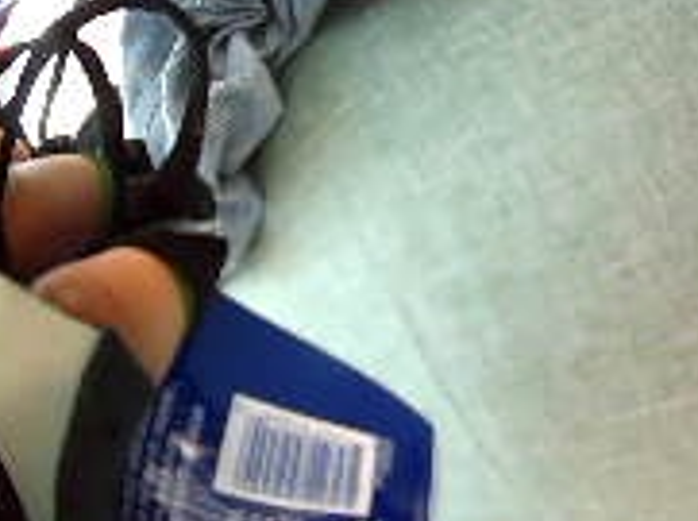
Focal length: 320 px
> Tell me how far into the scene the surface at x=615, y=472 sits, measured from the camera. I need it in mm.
84
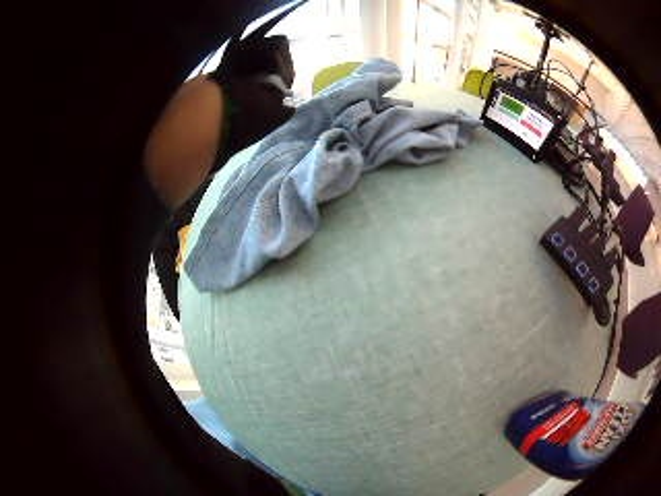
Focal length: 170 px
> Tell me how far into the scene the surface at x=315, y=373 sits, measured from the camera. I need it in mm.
98
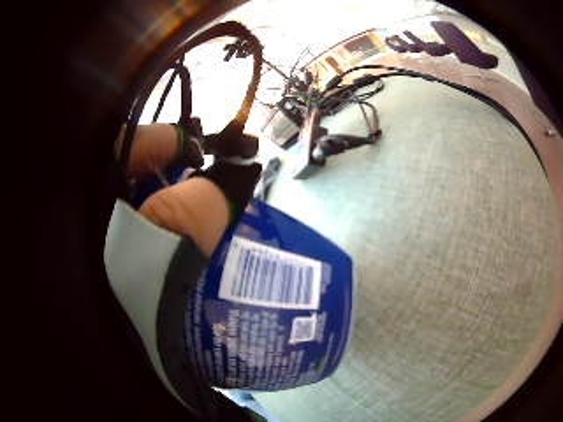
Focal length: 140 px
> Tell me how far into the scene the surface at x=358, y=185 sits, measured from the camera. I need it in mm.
124
